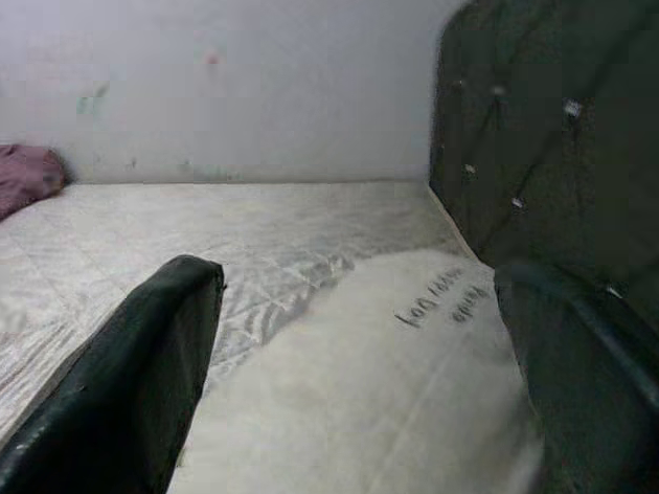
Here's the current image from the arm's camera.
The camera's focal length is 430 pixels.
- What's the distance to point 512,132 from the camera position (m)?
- 0.729 m.
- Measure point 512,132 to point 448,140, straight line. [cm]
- 39.8 cm.
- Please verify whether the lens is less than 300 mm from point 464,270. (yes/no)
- No.
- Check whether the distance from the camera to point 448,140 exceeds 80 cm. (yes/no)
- Yes.
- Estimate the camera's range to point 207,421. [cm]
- 37.3 cm.
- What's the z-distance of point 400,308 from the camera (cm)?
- 46.6 cm.
